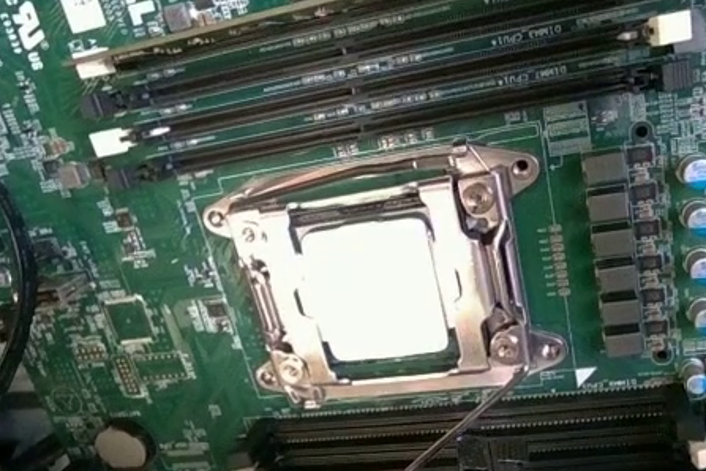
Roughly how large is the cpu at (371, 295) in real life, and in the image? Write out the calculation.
True size ≈ 4.3 cm
Edges: (359, 224), (382, 359)
Apparent size = √((382 − 359)² + (359 − 224)²) = 137 px
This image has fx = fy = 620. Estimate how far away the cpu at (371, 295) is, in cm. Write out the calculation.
Depth = focal length × true size / apparent size = 620 × 4.3 / 137 = 19.5 cm
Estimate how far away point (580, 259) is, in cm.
18.0
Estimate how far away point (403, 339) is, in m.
0.19
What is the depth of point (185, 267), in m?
0.20
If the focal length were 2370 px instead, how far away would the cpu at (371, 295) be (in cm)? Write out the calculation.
Depth = focal length × true size / apparent size = 2370 × 4.3 / 137 = 74.4 cm
